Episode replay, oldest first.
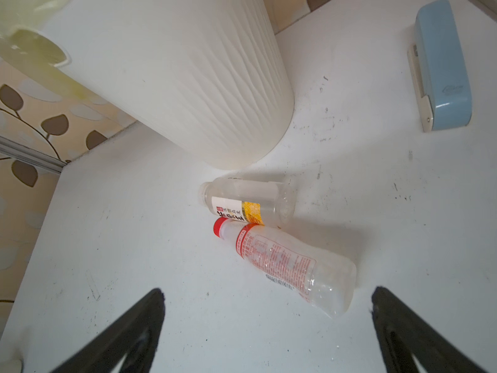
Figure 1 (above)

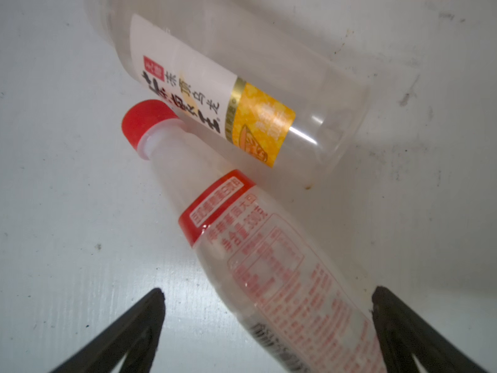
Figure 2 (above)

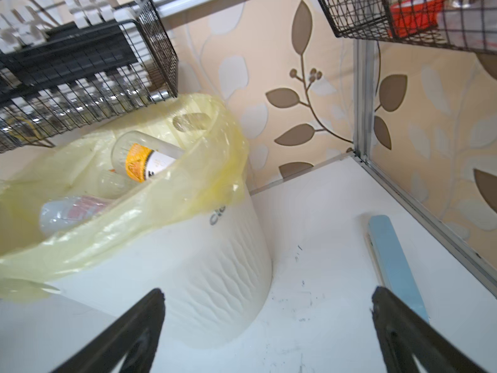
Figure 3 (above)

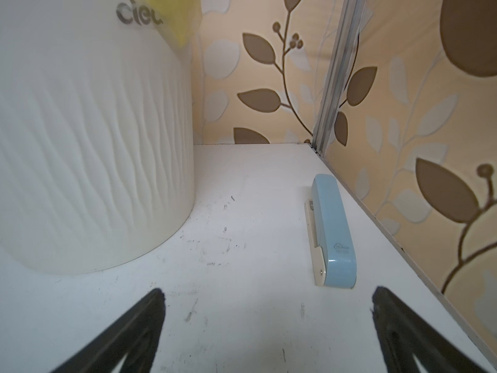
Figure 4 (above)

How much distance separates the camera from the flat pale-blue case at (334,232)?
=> 24.0 cm.
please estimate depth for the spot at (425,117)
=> 30.1 cm.
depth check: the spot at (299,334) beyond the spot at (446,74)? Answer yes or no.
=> No.
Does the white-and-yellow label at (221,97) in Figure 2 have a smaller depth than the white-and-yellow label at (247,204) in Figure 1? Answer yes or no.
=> Yes.
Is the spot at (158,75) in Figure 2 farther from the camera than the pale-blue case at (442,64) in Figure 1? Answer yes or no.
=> No.
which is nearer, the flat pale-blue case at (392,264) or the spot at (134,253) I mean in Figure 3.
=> The spot at (134,253).
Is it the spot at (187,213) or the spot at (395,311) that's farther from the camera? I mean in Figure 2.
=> The spot at (187,213).
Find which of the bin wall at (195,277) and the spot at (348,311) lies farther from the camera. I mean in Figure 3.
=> The spot at (348,311).
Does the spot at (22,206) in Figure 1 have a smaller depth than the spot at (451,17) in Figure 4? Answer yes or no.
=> No.
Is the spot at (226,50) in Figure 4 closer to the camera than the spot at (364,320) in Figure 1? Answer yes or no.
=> No.
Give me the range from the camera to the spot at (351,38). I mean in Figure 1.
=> 36.0 cm.
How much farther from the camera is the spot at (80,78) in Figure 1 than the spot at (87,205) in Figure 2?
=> 5.8 cm.
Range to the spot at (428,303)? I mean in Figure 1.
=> 19.4 cm.
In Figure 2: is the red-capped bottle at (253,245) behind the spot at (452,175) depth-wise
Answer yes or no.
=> No.
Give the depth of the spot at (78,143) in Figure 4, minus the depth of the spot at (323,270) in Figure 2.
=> 8.8 cm.
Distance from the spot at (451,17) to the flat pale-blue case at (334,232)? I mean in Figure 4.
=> 32.2 cm.
